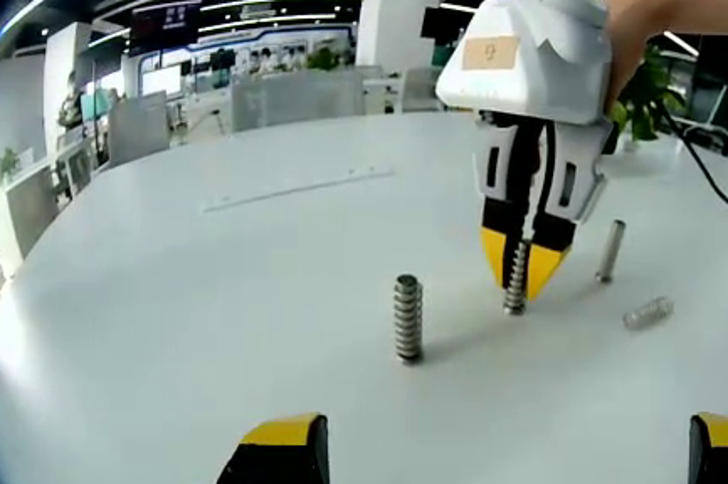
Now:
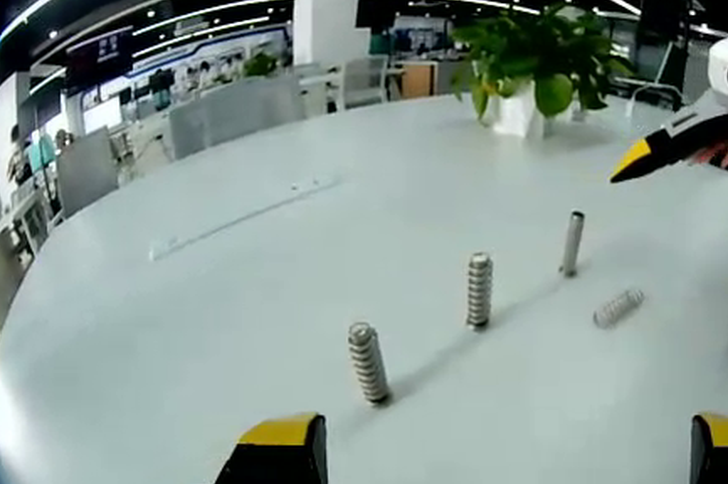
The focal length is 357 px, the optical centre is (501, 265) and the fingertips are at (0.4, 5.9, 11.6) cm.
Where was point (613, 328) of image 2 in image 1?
[642, 332]
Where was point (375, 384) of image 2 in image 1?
[411, 338]
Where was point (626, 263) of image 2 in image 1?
[660, 277]
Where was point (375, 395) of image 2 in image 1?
[408, 351]
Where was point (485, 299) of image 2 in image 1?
[523, 283]
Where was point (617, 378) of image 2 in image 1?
[642, 377]
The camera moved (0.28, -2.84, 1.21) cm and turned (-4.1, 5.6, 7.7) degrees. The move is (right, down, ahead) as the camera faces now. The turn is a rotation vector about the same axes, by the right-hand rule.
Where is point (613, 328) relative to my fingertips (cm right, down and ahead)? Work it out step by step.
In image 1: (642, 332)
Lens distortion: small
With the camera's turn undone = (642, 332) rotated by (4.1, -5.6, -7.7) degrees = (608, 288)
Parallax in y = 288 - 328 = -40 px
Pixels from centre = 288 - 265 = 23 px
Depth = (focal length * move down - pixels from centre * move ahead) / parallax = (357 * (-2.84) - 23 * 1.21) / (-40) = (-1013.88 - 27.83) / (-40) = -1041.71 / (-40) = 26.0 cm
Right of the camera ≈ 8.6 cm
Down from the camera ≈ 4.8 cm
From the fingertips = (right, down, depth) - fingertips = (8.6, 4.8, 26.0) - (0.4, 5.9, 11.6) = (8.2, -1.1, 14.4) cm
Between the fingers? no
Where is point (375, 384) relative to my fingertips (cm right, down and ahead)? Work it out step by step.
In image 1: (411, 338)
Lens distortion: too large to triangulate
Depth by eye ≈ 17.9 cm
Right of the camera ≈ -6.9 cm
Down from the camera ≈ 6.5 cm
From the fingertips = (right, down, depth) - fingertips = (-6.9, 6.5, 17.9) - (0.4, 5.9, 11.6) = (-7.3, 0.6, 6.3) cm
Between the fingers? no
